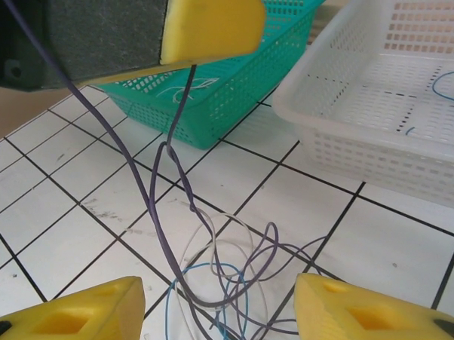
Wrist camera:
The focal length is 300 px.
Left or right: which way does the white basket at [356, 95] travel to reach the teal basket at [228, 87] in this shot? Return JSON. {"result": "left"}
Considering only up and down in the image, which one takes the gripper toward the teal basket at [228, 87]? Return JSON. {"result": "up"}
